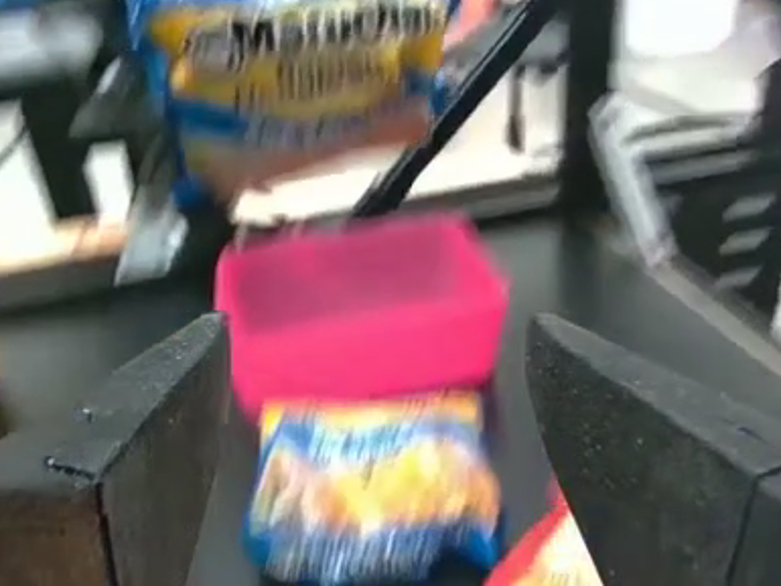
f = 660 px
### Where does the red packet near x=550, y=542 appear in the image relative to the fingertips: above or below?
below

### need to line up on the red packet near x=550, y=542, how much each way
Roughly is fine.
0.09 metres to the right / 0.17 metres down

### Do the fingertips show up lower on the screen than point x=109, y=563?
no

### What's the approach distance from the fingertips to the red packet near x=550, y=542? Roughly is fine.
0.12 metres

